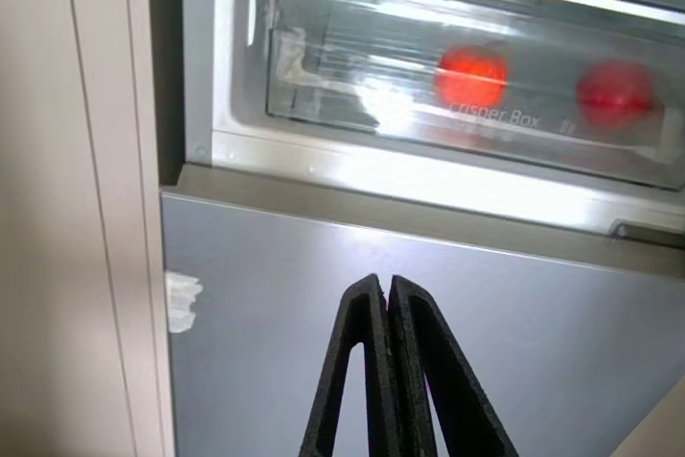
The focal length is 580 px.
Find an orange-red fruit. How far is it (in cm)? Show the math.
Position in the image: (471, 78)
Endpoints: (437, 73), (505, 86)
Apparent span = √((505 − 437)² + (86 − 73)²) = 69 px
Actual span ≈ 6.8 cm
Distance = focal length × actual span / apparent span = 580 × 6.8 / 69 = 57.2 cm
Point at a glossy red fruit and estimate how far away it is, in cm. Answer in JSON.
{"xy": [616, 89], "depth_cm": 56.7}
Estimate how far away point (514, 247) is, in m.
0.610
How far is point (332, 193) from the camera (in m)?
0.625
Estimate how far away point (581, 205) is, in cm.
64.2
